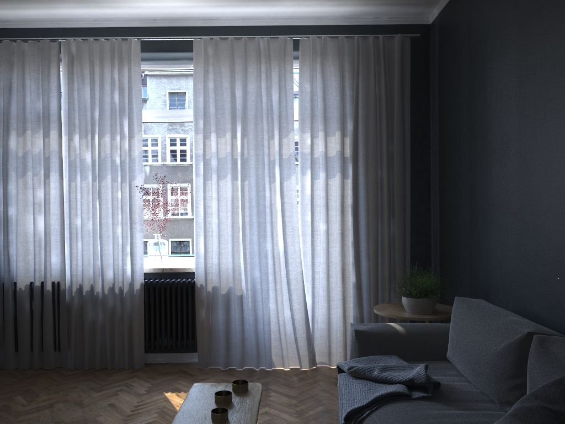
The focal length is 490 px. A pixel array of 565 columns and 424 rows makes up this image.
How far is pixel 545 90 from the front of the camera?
2456 mm

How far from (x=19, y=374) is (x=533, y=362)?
12.7ft

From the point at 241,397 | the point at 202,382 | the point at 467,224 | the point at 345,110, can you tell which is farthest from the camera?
the point at 345,110

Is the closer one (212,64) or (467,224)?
(467,224)

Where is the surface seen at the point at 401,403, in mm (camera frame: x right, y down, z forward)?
(553, 853, 2275)

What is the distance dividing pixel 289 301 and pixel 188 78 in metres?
2.22

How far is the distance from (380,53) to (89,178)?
8.73 feet

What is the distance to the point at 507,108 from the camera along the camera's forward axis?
286cm

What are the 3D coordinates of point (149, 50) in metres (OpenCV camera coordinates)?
(-1.17, -1.48, 4.28)

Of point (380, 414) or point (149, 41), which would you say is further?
point (149, 41)

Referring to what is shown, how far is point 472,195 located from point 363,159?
1.03 meters

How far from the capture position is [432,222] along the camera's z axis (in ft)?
14.1

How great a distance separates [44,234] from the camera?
411 centimetres

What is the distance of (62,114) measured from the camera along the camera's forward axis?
14.7 feet

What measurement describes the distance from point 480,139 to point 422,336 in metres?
1.36

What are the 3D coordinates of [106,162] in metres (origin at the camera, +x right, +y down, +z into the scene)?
(-1.48, -0.48, 4.12)

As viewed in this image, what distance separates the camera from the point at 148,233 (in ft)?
14.8

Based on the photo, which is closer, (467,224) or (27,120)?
(467,224)

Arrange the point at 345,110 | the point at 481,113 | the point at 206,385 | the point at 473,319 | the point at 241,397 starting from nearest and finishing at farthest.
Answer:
the point at 241,397 < the point at 206,385 < the point at 473,319 < the point at 481,113 < the point at 345,110

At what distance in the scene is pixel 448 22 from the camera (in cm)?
383

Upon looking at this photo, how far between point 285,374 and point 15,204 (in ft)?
8.79

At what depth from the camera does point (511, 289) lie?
284cm

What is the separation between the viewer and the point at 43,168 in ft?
13.7
